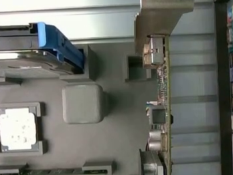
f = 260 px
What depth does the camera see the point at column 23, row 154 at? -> 0.323 m
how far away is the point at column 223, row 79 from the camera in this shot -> 0.314 m
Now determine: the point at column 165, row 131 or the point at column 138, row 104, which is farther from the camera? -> the point at column 138, row 104
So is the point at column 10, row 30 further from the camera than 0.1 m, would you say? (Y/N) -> Y
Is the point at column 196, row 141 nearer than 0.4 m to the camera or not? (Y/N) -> Y
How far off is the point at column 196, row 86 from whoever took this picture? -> 0.331 m
